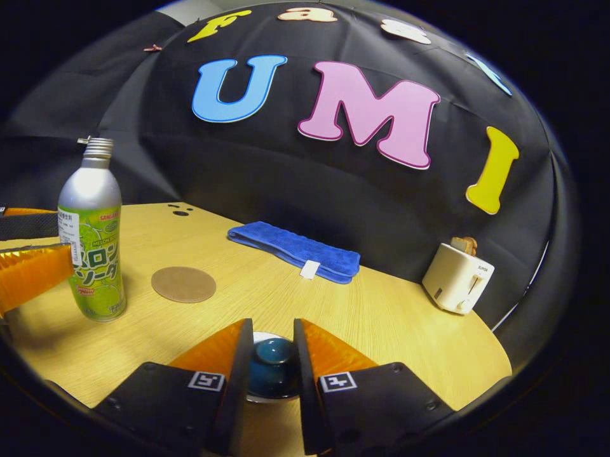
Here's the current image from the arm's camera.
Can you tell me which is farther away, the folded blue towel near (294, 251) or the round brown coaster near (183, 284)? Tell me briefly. the folded blue towel
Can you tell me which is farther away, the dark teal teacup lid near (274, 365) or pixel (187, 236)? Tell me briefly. pixel (187, 236)
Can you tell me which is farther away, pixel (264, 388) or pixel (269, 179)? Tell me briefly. pixel (269, 179)
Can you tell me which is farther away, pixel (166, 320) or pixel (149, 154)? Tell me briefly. pixel (149, 154)
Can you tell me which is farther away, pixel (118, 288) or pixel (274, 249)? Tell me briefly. pixel (274, 249)
